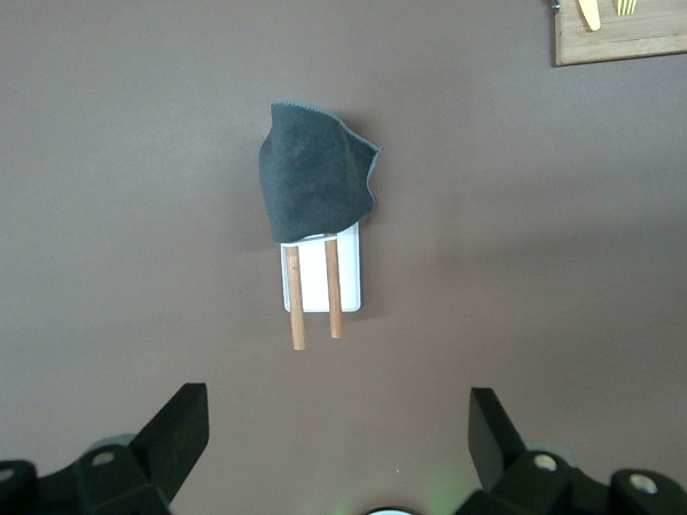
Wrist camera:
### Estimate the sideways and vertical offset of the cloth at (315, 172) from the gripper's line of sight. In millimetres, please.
left by 44, then up by 111

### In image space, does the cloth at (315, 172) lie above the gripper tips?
Yes

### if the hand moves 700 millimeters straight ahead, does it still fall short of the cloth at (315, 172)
No

